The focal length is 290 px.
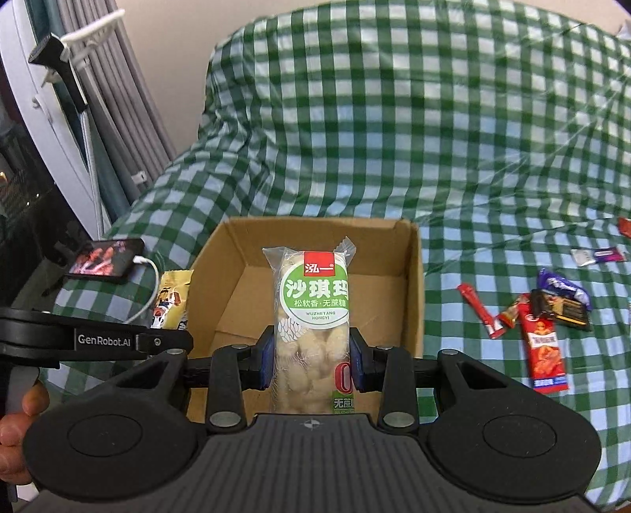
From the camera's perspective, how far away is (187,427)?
5.1 centimetres

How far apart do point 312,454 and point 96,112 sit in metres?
0.855

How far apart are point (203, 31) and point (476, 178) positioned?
807 mm

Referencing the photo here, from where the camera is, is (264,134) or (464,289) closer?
(464,289)

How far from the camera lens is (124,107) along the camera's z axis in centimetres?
69.0

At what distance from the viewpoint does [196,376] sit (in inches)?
3.38

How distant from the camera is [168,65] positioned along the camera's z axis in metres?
0.700

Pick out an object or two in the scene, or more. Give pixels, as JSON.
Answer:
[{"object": "clear sachima pack", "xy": [314, 308]}]

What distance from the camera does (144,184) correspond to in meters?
0.744

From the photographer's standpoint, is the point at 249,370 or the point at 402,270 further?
the point at 402,270

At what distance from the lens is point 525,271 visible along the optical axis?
0.390m

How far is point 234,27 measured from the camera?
1.902 ft

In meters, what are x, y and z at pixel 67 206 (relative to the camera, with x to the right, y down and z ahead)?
(-0.891, -0.208, 0.785)

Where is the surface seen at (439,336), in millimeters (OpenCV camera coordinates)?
(172, 97, 365)

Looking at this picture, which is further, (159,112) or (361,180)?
(159,112)

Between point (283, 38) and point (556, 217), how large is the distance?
672mm

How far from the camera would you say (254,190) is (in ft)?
1.948

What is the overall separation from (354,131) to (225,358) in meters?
0.576
